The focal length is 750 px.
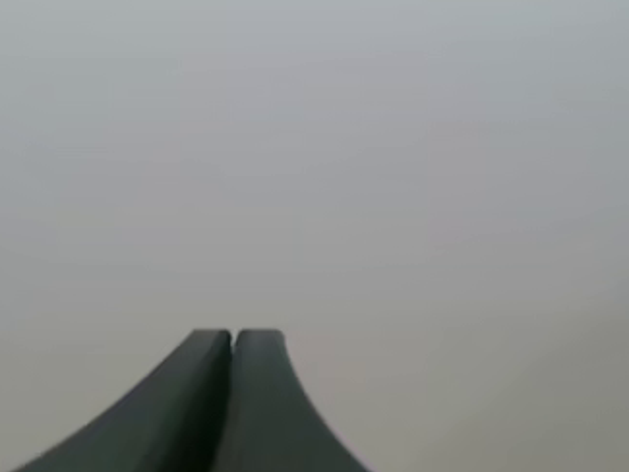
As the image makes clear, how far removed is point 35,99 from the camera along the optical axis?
1.597ft

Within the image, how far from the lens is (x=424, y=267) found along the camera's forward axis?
515 millimetres

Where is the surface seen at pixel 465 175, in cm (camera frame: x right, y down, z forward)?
(10.0, -4.1, 49.9)

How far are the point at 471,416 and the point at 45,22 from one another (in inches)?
15.51

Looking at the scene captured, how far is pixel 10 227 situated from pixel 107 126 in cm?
9.8

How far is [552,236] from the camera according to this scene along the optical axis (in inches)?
20.03

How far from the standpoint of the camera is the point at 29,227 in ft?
1.675

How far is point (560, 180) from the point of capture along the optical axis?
49.9 centimetres

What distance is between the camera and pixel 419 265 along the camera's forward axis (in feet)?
1.690

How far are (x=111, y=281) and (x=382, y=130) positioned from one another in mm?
212

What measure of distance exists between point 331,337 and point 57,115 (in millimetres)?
238

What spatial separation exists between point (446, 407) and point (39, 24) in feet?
1.240

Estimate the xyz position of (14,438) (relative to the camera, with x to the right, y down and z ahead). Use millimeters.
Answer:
(-215, 144, 552)

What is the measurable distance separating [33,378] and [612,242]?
16.22 inches

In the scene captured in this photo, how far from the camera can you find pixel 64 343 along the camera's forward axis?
53.3 centimetres

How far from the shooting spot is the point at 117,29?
1.556 feet

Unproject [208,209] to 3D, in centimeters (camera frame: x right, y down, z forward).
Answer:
(-7.2, -1.8, 50.7)

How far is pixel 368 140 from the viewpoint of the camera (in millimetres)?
494
